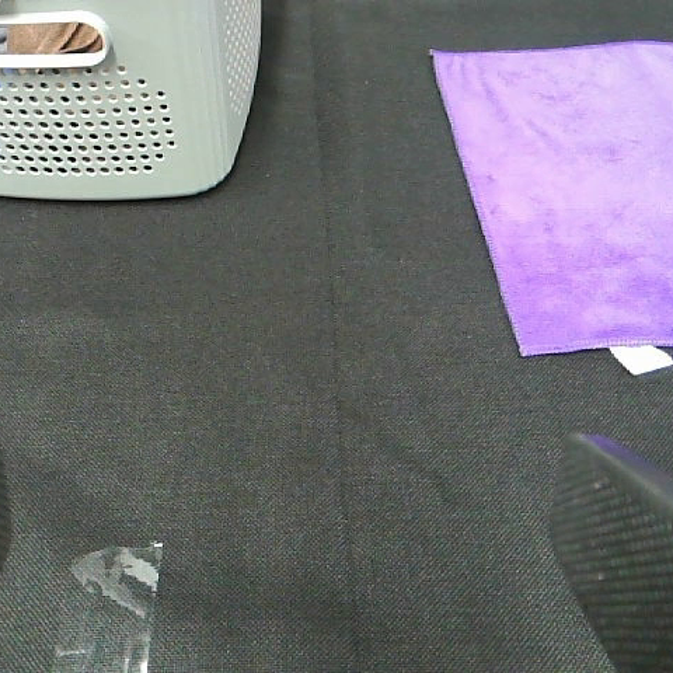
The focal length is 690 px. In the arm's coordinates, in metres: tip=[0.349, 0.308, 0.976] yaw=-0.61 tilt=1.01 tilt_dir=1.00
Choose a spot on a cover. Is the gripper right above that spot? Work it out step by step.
Cover: pixel (118, 597)
Spot straight below the gripper: below the image
Gap right in the image ≈ -0.085 m
Gap up in the image ≈ 0.042 m
Image right, in the arm's axes = (cos(yaw), sin(yaw)) = (cos(-0.61), sin(-0.61)) = (0.820, -0.573)
Image up, in the arm's axes = (-sin(yaw), cos(yaw)) = (0.573, 0.820)
Move = gap right × image right + gap up × image up = -0.085 × (0.820, -0.573) + 0.042 × (0.573, 0.820) = (-0.046, 0.083) m
Target = tip + move = (0.349, 0.308) + (-0.046, 0.083) = (0.303, 0.391) m
Distance to move = √((-0.046)² + 0.083²) = 0.095 m
Lined up (within 0.02 m)? 0.095 ≥ 0.02, so no
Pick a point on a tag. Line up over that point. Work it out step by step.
Tag: pixel (642, 361)
Spot straight below the gripper: below the image
Gap right in the image ≈ 0.207 m
Gap up in the image ≈ 0.177 m
Image right, in the arm's axes = (cos(yaw), sin(yaw)) = (cos(-0.61), sin(-0.61)) = (0.820, -0.573)
Image up, in the arm's axes = (-sin(yaw), cos(yaw)) = (0.573, 0.820)
Move = gap right × image right + gap up × image up = 0.207 × (0.820, -0.573) + 0.177 × (0.573, 0.820) = (0.271, 0.027) m
Target = tip + move = (0.349, 0.308) + (0.271, 0.027) = (0.620, 0.335) m
Distance to move = √(0.271² + 0.027²) = 0.272 m
Already lined up (within 0.02 m)? 0.272 ≥ 0.02, so no
